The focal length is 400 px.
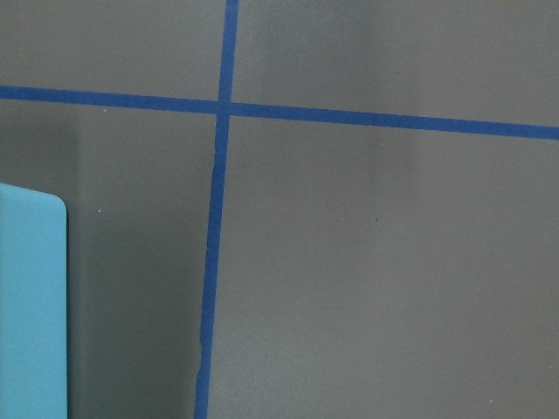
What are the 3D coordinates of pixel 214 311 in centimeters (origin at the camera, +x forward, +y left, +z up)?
(31.5, 5.0, -8.0)

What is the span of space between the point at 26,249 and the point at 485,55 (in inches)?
14.24

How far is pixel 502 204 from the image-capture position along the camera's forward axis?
1.067ft

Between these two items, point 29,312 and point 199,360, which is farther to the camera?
point 199,360

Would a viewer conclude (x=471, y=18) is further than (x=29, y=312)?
Yes

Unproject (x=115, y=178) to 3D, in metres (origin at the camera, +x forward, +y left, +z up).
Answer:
(0.312, 0.125, 0.024)

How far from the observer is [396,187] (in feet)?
1.055

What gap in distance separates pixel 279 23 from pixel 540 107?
22.1 centimetres

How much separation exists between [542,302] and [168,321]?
11.81 inches

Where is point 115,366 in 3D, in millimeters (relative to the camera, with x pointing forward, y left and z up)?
(311, 125, -121)

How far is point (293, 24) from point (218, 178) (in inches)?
5.32

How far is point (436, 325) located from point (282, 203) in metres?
0.156

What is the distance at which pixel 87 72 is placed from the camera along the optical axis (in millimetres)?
312

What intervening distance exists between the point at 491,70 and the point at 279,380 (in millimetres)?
299

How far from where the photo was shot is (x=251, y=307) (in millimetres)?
316

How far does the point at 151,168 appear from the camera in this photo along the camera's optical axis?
12.34 inches

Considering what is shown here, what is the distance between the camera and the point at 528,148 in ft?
1.069

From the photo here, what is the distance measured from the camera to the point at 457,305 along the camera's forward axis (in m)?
0.323

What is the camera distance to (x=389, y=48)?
32.1 cm

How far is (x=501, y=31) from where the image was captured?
0.324 m

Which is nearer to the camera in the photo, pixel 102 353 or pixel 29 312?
pixel 29 312
